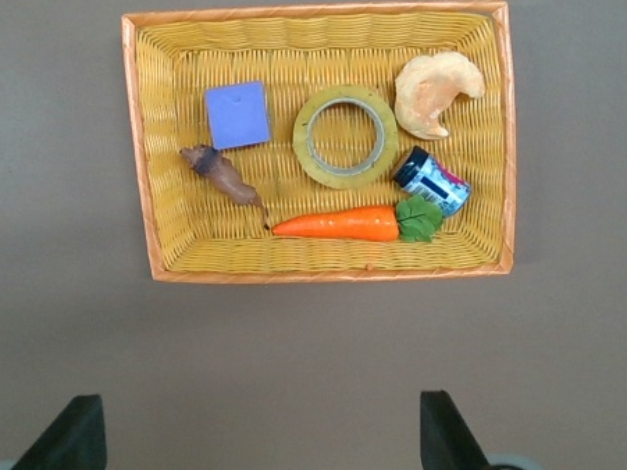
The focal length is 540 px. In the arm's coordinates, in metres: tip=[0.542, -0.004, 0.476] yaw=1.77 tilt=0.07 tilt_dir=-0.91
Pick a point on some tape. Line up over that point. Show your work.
Tape: at (305, 136)
Going straight down, the gripper lands at: (309, 197)
Gap right in the picture ≈ -0.003 m
Gap up in the picture ≈ 0.071 m
Picture right, in the arm's axes = (cos(yaw), sin(yaw)) = (cos(1.77), sin(1.77)) = (-0.198, 0.980)
Picture up, in the arm's axes = (-sin(yaw), cos(yaw)) = (-0.980, -0.198)
Move = gap right × picture right + gap up × picture up = -0.003 × (-0.198, 0.980) + 0.071 × (-0.980, -0.198) = (-0.069, -0.017) m
New position = tip + move = (0.542, -0.004) + (-0.069, -0.017) = (0.473, -0.021) m
Distance to move = √((-0.069)² + (-0.017)²) = 0.071 m
Lined up before the move (within 0.02 m)? 0.071 ≥ 0.02, so no
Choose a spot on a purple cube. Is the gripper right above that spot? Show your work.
Purple cube: at (237, 117)
Going straight down, the gripper lands at: (309, 197)
Gap right in the picture ≈ -0.073 m
Gap up in the picture ≈ 0.092 m
Picture right, in the arm's axes = (cos(yaw), sin(yaw)) = (cos(1.77), sin(1.77)) = (-0.198, 0.980)
Picture up, in the arm's axes = (-sin(yaw), cos(yaw)) = (-0.980, -0.198)
Move = gap right × picture right + gap up × picture up = -0.073 × (-0.198, 0.980) + 0.092 × (-0.980, -0.198) = (-0.076, -0.090) m
New position = tip + move = (0.542, -0.004) + (-0.076, -0.090) = (0.466, -0.094) m
Distance to move = √((-0.076)² + (-0.090)²) = 0.118 m
Lined up (within 0.02 m)? 0.118 ≥ 0.02, so no
